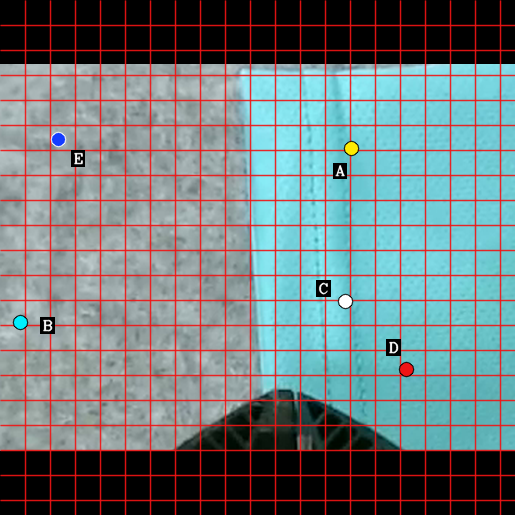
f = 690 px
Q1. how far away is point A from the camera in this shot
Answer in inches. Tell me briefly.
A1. About 5.5 inches.

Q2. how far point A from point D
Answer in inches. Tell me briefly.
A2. 1.8 inches

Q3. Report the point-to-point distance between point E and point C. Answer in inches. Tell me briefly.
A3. Roughly 2.7 inches.

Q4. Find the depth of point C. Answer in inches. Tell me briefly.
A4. Approximately 5.4 inches.

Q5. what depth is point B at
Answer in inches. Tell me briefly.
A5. Close to 5.9 inches.

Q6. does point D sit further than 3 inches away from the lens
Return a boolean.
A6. true

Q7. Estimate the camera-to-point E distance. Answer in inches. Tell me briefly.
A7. The depth is 6.0 inches.

